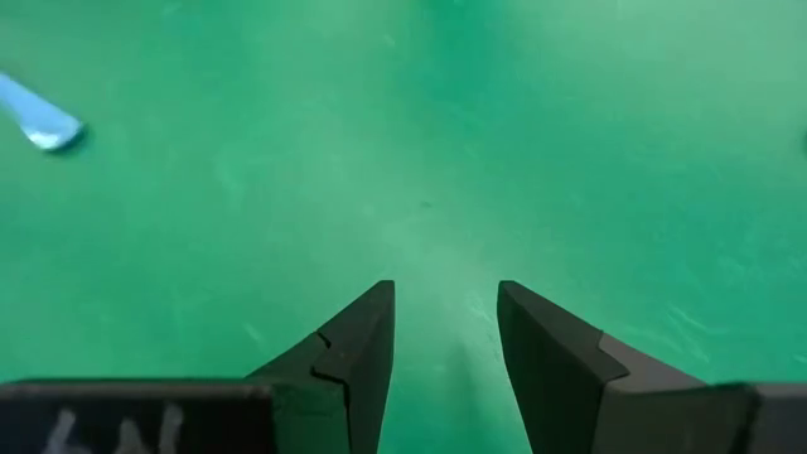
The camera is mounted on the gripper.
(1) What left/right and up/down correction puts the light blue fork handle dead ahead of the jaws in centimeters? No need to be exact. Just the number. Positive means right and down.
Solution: (-17, -3)
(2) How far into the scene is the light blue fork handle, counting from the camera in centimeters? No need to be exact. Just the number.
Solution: 18
